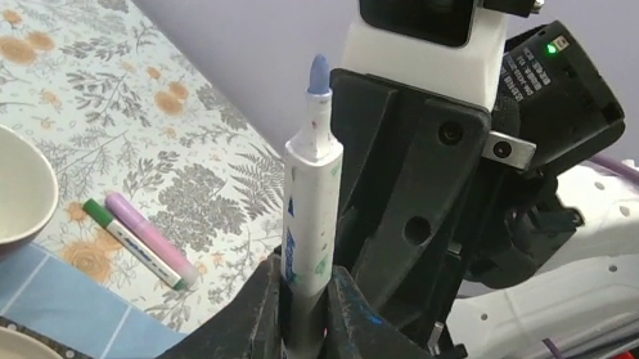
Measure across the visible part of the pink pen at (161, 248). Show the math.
Real size ~ 12.4 cm
Endpoints: (108, 194), (198, 285)
Apparent size = sqrt((198 - 108)**2 + (285 - 194)**2) = 128 px
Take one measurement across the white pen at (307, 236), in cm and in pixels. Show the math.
Real size ~ 1.2 cm
Endpoints: (283, 234), (333, 239)
Apparent size = sqrt((333 - 283)**2 + (239 - 234)**2) = 50 px
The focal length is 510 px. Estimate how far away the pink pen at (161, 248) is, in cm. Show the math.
Depth = focal length * real size / apparent size = 510 * 12.4 / 128 = 49.4 cm
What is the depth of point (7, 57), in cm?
52.5
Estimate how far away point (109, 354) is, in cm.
41.5
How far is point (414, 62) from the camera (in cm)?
17.9
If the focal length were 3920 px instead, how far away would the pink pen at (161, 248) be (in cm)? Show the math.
Depth = focal length * real size / apparent size = 3920 * 12.4 / 128 = 379.8 cm
